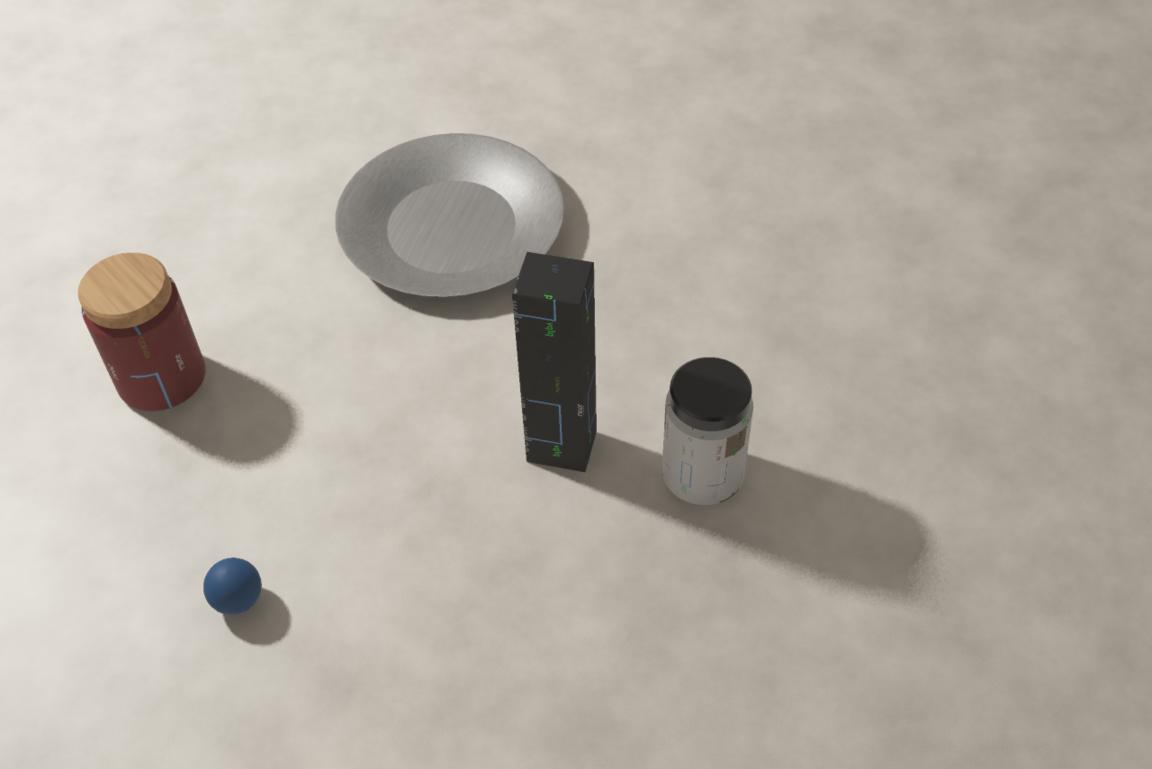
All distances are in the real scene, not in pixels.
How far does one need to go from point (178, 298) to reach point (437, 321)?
8.17 inches

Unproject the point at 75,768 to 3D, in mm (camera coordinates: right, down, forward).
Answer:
(-323, 248, 890)

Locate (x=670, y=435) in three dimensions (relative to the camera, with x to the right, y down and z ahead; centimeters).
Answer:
(6.6, 3.5, 95.5)

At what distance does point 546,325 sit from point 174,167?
50.4cm

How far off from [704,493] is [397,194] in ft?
1.334

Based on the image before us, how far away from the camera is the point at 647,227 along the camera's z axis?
1.176 m

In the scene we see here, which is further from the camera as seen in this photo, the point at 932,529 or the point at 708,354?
the point at 708,354

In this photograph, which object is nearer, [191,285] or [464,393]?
[464,393]

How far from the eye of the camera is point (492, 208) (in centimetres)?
118.8

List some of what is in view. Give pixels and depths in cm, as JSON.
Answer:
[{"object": "ball", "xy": [232, 586], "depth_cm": 92.9}, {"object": "jar", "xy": [141, 330], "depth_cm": 99.1}]

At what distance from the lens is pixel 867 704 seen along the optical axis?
2.971ft

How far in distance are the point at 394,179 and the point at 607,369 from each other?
27.5cm

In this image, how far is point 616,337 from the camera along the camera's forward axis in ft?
3.616

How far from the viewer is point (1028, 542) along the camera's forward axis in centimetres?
97.8

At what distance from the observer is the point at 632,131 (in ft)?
4.103

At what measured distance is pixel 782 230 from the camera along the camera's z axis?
117.0 cm

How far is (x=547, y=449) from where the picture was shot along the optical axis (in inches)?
39.75

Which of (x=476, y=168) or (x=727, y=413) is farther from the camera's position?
(x=476, y=168)
